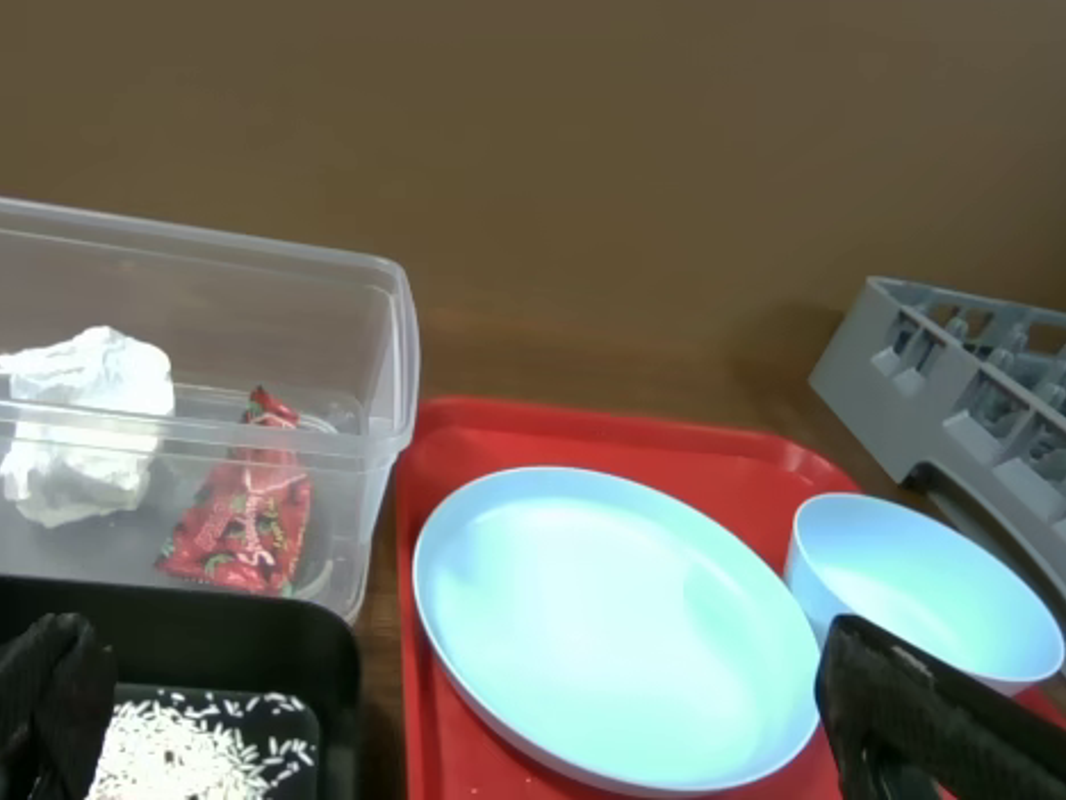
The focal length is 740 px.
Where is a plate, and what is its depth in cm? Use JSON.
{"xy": [618, 630], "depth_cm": 34.1}
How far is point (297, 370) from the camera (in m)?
0.432
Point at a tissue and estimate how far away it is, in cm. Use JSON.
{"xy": [71, 470], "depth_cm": 32.0}
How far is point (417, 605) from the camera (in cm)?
30.7
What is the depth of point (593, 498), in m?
0.408
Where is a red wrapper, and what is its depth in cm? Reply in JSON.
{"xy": [233, 548], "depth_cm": 32.0}
